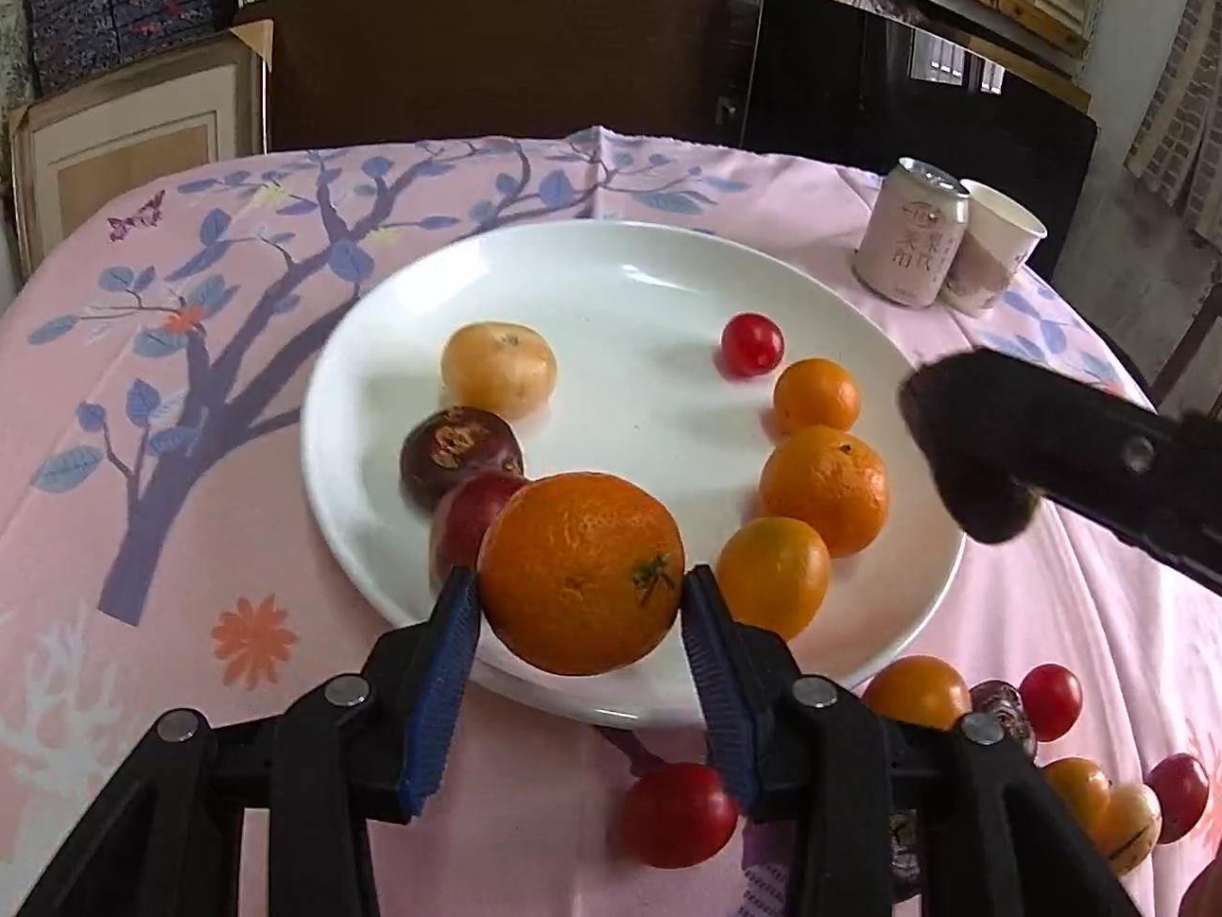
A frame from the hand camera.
If a bug swapped left and right in a detector, which object would it wrongly call the left one, the paper cup or the small orange seen at (584, 560)?
1: the paper cup
2: the small orange
1
Horizontally in the camera view, the space between the paper cup and the small orange seen at (584, 560) lies on which side of the paper cup, right or left?
1: left
2: right
1
Subtracting the camera distance of the paper cup from that of the small orange seen at (584, 560), is the result negative or positive?
1: negative
2: positive
1
